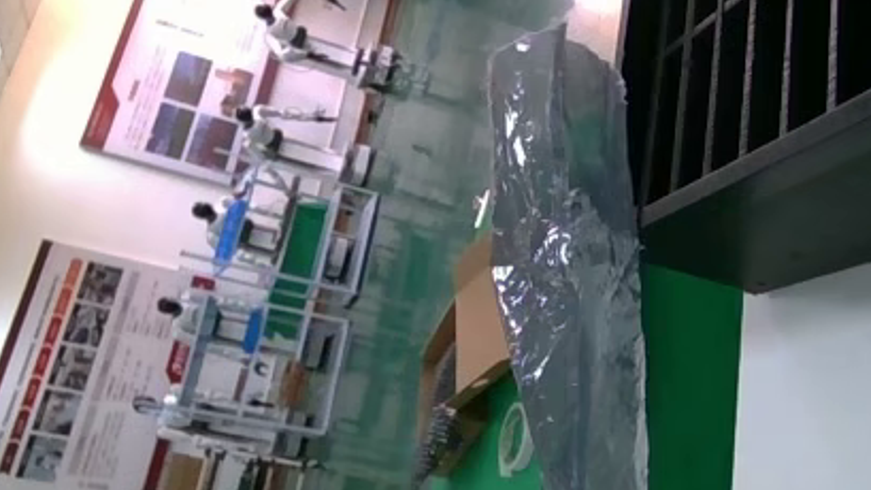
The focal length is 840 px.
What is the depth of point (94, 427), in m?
6.840
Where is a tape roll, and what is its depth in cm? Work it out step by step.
Pixel: (510, 463)
Edge pixels: (516, 403), (516, 471)
Apparent size = 471 - 403 = 68 px
True size ~ 8.9 cm
Depth = focal length * true size / apparent size = 840 * 8.9 / 68 = 109.9 cm
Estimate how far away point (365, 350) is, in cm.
609.2
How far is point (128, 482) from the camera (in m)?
6.853
